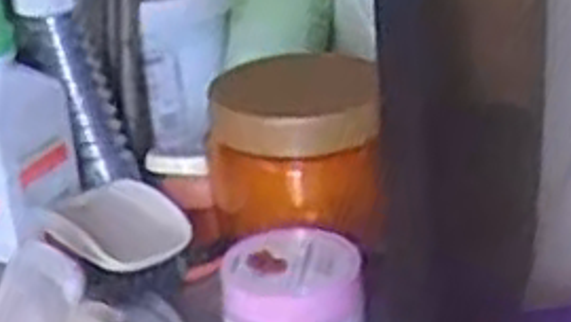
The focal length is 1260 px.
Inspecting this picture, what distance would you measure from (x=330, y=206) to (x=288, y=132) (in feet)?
0.168

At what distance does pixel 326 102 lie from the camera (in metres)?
0.719

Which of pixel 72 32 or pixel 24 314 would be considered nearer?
pixel 24 314

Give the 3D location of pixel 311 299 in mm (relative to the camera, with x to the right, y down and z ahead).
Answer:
(13, 66, 603)

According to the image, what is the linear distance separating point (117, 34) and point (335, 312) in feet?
1.049

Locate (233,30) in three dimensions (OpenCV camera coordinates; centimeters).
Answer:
(-3.8, -9.6, 93.2)

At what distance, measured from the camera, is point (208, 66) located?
2.945 feet

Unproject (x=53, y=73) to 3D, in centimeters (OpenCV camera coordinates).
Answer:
(-14.7, -5.6, 80.2)

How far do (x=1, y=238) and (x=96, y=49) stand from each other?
5.37 inches

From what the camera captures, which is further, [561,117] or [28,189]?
[561,117]

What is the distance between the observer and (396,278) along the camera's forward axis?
863mm

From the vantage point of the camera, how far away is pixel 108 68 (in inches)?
32.90

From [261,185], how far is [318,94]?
0.222 ft

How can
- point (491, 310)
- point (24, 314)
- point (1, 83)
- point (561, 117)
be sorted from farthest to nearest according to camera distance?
point (561, 117) > point (491, 310) > point (1, 83) > point (24, 314)

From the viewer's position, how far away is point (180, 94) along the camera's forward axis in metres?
0.916

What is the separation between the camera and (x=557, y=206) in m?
1.333

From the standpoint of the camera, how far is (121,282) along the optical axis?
71.5cm

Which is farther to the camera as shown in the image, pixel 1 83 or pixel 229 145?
pixel 1 83

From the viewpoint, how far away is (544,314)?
0.834 m

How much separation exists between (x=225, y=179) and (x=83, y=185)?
0.504 feet

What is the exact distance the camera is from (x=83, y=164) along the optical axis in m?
0.819

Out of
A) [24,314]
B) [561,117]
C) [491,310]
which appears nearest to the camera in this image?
[24,314]
